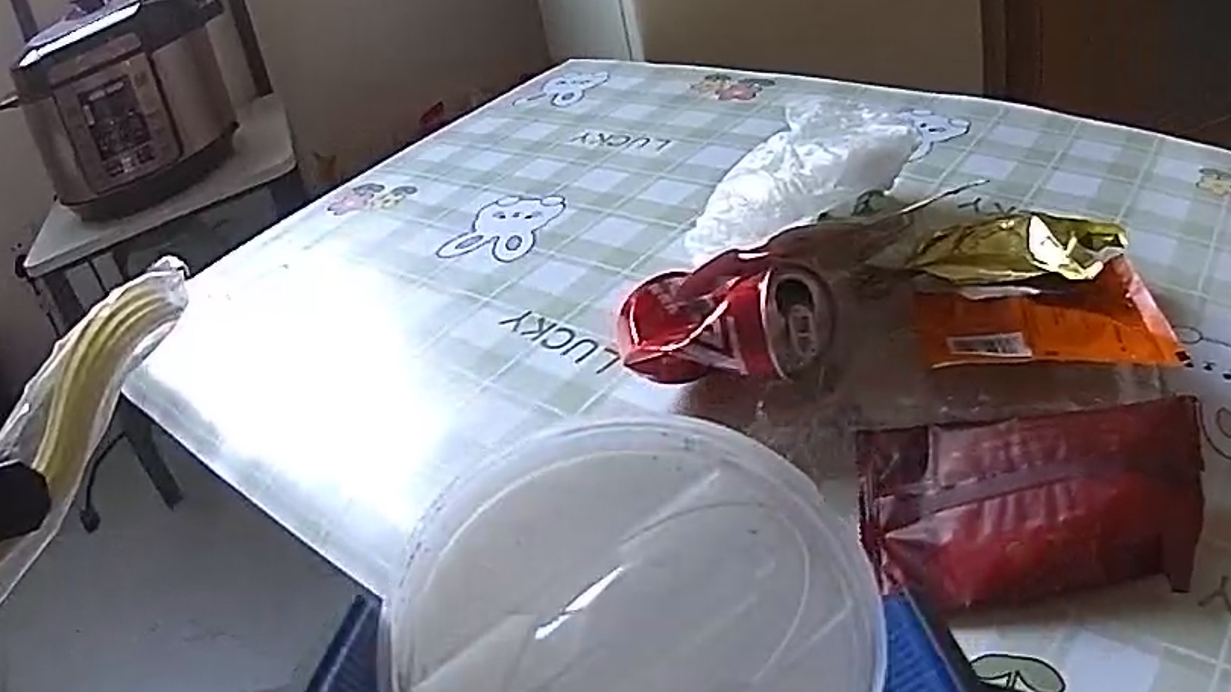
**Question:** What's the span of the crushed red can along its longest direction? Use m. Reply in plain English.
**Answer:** Best guess, 0.104 m.

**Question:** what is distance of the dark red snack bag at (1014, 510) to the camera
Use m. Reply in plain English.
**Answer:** Maybe 0.339 m.

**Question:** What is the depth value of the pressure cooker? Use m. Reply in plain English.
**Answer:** I'd say 0.954 m.

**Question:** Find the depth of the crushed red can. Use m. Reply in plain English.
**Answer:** Roughly 0.396 m.

